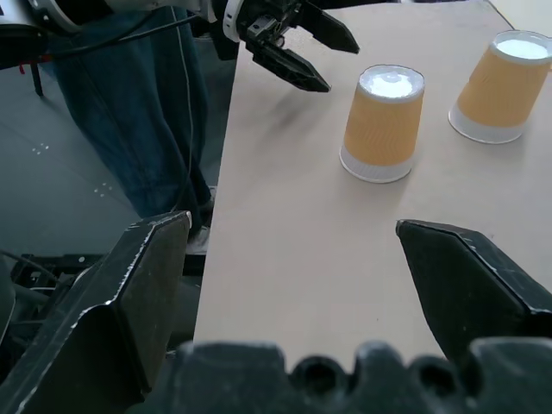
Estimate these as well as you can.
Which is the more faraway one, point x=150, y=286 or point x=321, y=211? point x=321, y=211
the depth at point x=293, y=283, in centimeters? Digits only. 26.6
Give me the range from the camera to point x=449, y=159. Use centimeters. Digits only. 33.6
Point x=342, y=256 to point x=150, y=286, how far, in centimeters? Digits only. 22.5
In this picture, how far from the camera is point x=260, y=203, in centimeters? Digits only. 31.7
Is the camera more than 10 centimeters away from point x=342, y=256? yes
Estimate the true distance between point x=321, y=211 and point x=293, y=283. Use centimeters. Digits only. 7.4
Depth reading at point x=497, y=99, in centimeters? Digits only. 31.8
